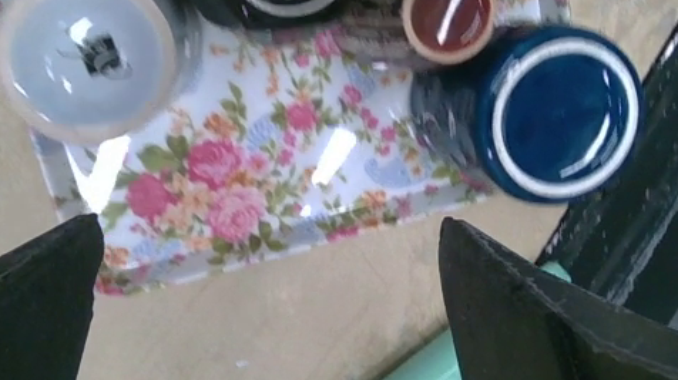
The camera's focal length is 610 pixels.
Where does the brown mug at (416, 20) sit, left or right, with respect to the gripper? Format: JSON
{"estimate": "right"}
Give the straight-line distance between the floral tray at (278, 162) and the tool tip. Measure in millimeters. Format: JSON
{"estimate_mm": 196}
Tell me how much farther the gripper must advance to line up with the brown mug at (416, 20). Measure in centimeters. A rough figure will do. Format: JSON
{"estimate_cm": 12}
